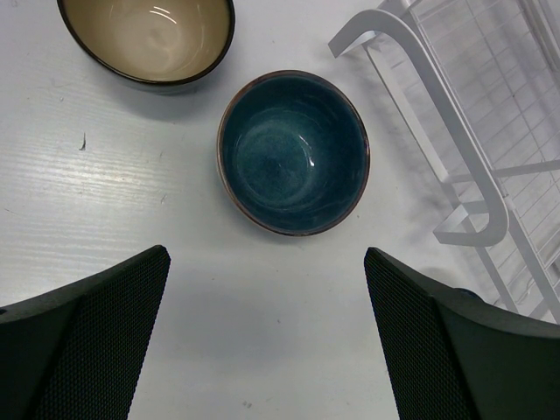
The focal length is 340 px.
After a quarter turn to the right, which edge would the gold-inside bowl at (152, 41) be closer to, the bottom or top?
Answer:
top
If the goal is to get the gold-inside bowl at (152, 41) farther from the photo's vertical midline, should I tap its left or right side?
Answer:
right
